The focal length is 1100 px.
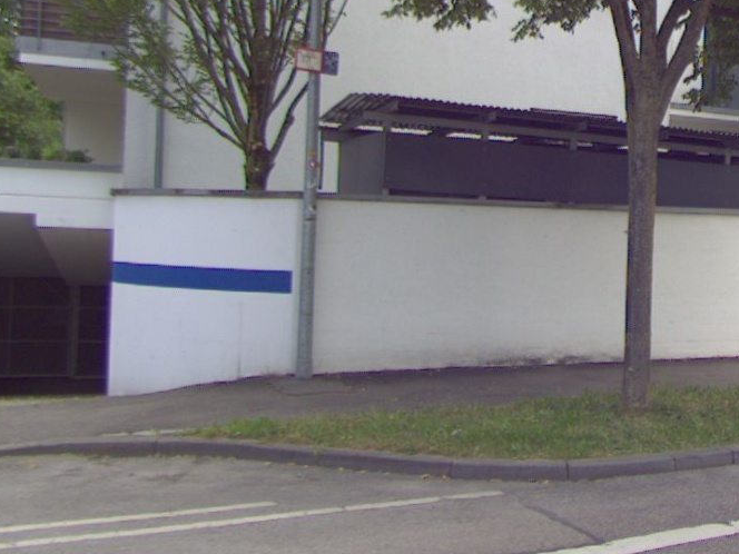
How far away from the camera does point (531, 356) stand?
37.4 feet

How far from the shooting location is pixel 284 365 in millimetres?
10637

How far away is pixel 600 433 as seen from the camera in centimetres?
774

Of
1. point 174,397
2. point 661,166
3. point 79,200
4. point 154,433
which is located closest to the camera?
point 154,433

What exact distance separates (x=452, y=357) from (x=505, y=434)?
343 cm

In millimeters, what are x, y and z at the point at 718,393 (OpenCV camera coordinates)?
(3068, 1010, 9400)

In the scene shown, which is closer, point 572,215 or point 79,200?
point 572,215

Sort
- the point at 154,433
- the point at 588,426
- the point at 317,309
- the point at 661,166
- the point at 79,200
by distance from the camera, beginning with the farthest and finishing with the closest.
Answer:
the point at 79,200
the point at 661,166
the point at 317,309
the point at 154,433
the point at 588,426

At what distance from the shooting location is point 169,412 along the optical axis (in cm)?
906

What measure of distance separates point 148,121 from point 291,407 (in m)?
7.06

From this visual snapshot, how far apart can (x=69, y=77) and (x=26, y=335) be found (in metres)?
8.42

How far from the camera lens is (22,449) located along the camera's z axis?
830 centimetres

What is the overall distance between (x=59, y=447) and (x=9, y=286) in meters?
19.5

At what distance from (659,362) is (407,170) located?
3.27 meters

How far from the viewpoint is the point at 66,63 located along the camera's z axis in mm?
18412

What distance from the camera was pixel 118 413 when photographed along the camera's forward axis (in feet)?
29.5

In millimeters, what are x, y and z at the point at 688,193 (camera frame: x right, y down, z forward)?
(3704, -952, 12432)

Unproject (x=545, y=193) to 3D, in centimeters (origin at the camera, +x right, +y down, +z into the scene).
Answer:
(187, -87, 1161)

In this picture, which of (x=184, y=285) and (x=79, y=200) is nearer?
(x=184, y=285)

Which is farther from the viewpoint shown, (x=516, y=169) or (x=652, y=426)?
(x=516, y=169)

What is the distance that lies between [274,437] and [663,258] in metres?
5.63

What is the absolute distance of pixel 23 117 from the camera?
128 feet

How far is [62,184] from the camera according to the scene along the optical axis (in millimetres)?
15401
